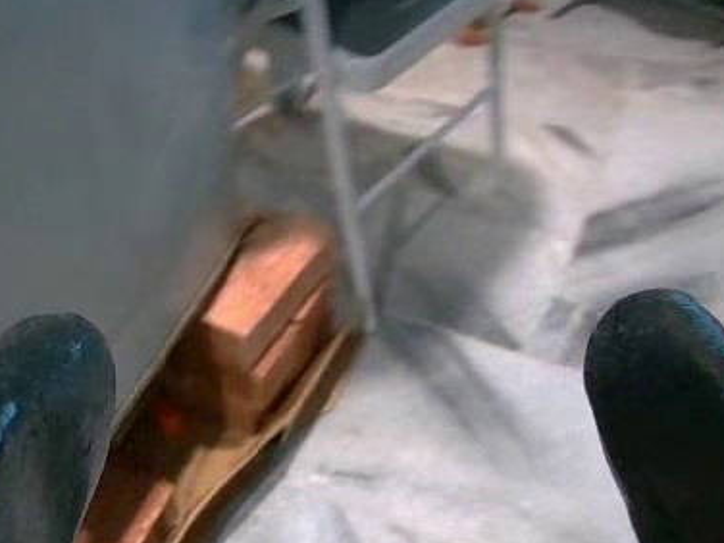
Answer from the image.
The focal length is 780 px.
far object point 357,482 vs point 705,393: point 357,482
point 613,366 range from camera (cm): 10.2
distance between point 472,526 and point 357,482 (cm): 14.3
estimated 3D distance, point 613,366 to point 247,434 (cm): 88.9
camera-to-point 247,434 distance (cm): 95.3
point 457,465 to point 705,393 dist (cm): 91.1
